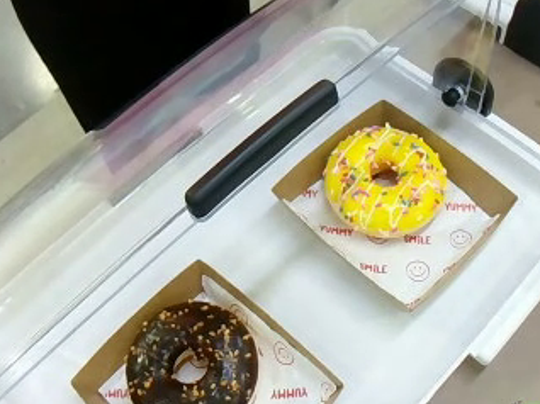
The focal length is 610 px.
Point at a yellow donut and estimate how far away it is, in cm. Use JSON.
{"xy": [382, 209], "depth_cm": 44.8}
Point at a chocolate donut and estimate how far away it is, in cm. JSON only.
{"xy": [206, 328], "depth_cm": 40.6}
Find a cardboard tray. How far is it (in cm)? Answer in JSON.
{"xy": [185, 286], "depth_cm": 43.8}
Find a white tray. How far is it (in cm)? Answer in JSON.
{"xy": [394, 353], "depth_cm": 43.1}
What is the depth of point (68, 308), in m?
0.26
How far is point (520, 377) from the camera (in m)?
0.43
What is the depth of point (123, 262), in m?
0.27
